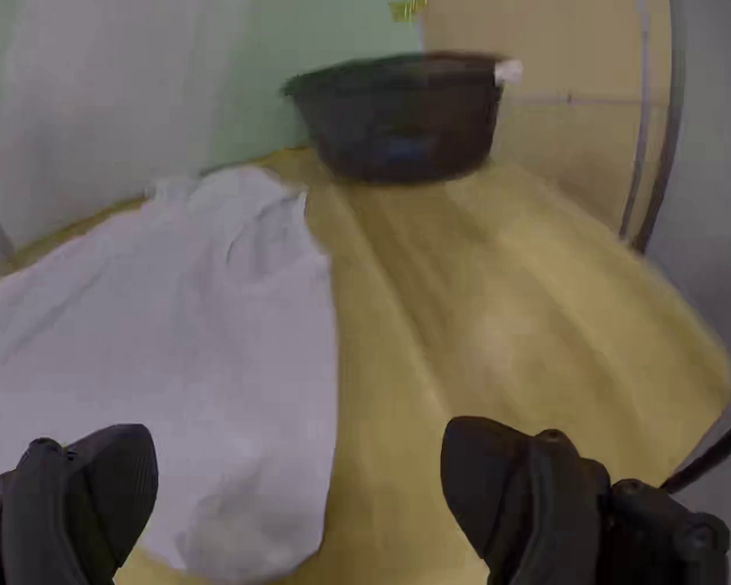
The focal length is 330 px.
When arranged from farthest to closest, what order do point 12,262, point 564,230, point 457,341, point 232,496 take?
point 12,262
point 564,230
point 457,341
point 232,496

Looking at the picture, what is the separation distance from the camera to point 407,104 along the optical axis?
0.336 m

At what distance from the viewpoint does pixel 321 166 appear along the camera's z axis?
546 mm

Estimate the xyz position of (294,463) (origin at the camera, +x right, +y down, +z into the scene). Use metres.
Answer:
(-0.043, 0.113, 0.196)

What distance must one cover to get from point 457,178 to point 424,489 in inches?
15.89

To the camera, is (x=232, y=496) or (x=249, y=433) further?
(x=249, y=433)

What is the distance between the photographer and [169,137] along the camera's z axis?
0.548 metres

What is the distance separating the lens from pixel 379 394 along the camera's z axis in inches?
9.15

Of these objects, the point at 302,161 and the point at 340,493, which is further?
the point at 302,161

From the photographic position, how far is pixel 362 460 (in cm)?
19.7

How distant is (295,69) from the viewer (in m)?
0.560

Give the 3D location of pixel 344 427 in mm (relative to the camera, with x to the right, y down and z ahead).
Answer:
(-12, 92, 215)

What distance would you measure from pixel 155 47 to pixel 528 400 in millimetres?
799

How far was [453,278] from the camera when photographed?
1.020 ft

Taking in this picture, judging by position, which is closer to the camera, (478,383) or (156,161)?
(478,383)

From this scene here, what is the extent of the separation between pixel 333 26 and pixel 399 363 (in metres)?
0.665

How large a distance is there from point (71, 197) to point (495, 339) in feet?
2.807

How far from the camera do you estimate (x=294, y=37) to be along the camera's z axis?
0.522 metres

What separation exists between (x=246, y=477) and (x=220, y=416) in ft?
0.175

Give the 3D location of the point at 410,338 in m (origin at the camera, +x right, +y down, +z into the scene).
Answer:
(0.037, 0.037, 0.264)

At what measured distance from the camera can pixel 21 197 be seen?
46.0cm

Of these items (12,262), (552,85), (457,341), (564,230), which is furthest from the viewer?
(552,85)

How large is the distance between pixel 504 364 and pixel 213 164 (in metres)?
0.653
